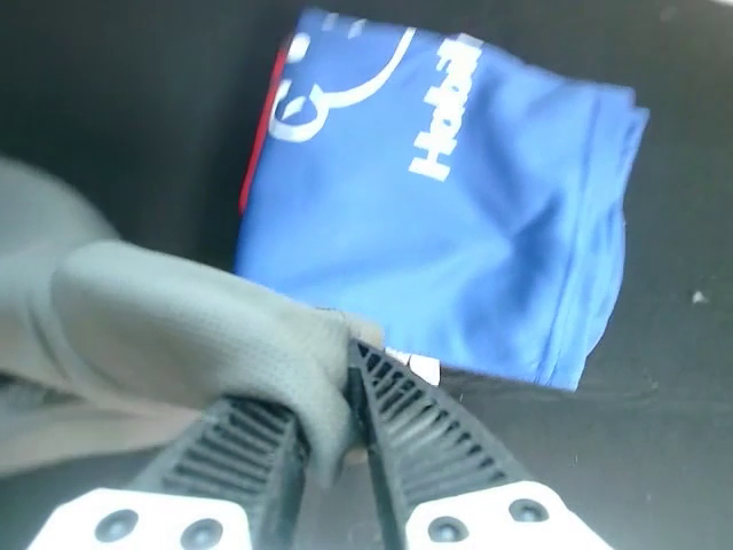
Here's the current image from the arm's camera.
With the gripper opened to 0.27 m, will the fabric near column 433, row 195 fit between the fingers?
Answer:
Yes.
